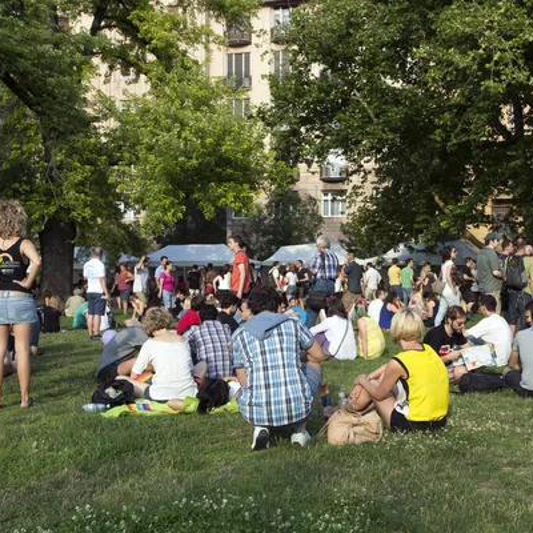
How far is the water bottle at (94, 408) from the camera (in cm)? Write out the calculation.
Endpoints: (82, 407), (109, 408)
Actual span ≈ 26.9 cm
Span in pixels = √((109 − 82)² + (408 − 407)²) = 27 px
Focal length ≈ 900 px
Distance from the camera = focal length × actual span ÷ span in pixels = 900 × 26.9 ÷ 27 = 896.7 cm
